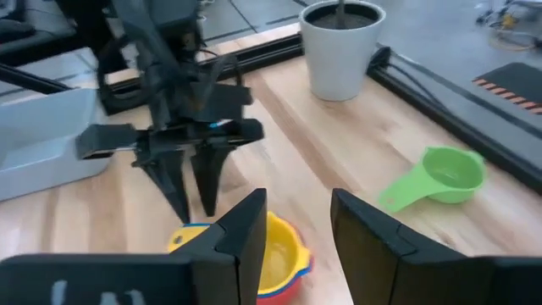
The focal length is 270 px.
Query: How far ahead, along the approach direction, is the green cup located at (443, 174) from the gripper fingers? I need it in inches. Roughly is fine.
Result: roughly 9 inches
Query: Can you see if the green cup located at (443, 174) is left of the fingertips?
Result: no
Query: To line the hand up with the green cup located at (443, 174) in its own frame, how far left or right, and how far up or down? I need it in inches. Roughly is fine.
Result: 9 inches right; 4 inches down
